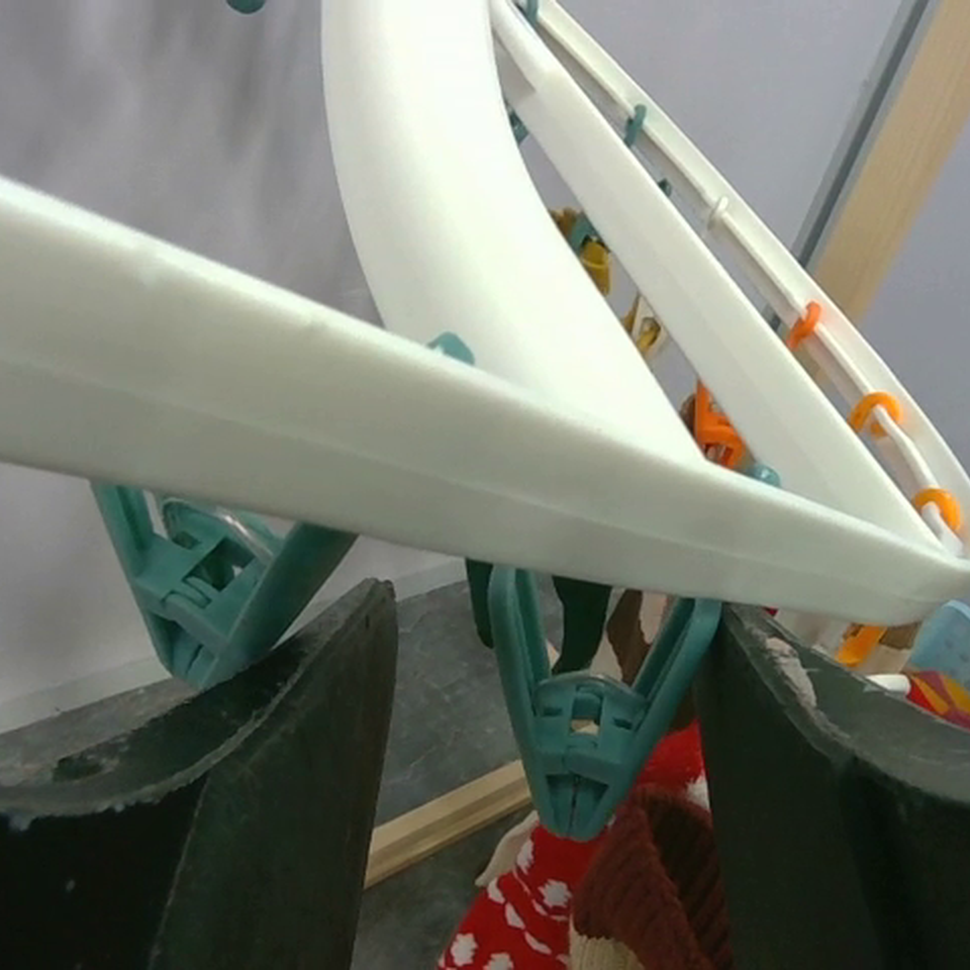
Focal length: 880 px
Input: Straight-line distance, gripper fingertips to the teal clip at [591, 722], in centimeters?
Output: 2.9
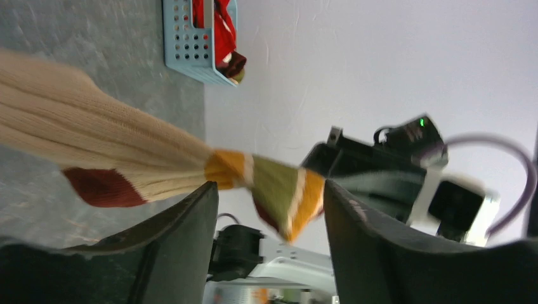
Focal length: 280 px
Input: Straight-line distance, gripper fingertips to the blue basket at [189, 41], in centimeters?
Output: 36.9
